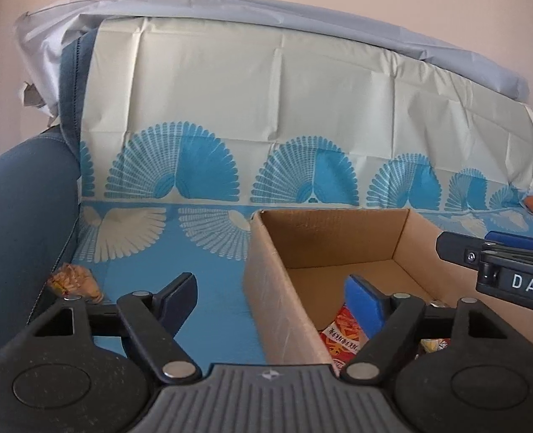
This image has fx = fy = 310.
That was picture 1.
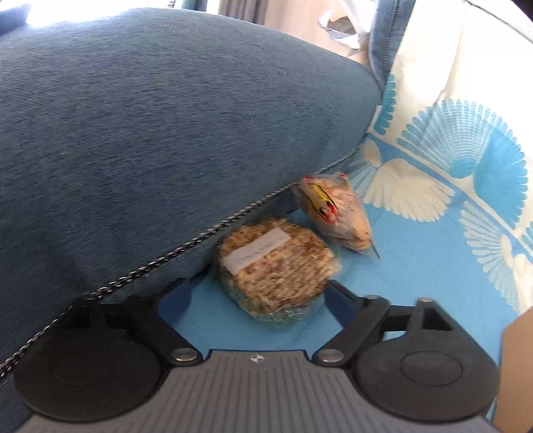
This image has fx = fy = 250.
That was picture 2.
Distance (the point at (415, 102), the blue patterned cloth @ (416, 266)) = 28.0 centimeters.
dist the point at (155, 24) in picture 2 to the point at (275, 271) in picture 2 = 16.4 centimeters.
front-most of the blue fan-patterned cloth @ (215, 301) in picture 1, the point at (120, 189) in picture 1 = The blue fan-patterned cloth @ (215, 301) in picture 1.
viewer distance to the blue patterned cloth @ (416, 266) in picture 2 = 22.1 centimeters.
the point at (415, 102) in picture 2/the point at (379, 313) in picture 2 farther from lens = The point at (415, 102) in picture 2.
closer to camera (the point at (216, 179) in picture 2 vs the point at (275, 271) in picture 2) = The point at (216, 179) in picture 2.
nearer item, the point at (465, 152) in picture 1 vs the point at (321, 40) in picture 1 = The point at (321, 40) in picture 1.
